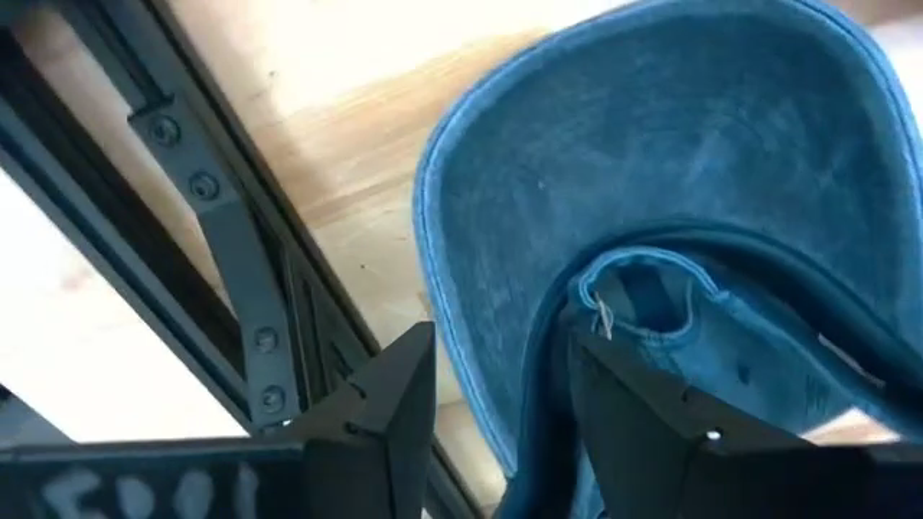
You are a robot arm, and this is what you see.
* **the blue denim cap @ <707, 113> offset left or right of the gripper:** 2.9 inches to the right
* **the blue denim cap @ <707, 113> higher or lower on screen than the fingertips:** higher
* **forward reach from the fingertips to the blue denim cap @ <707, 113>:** 2.8 inches
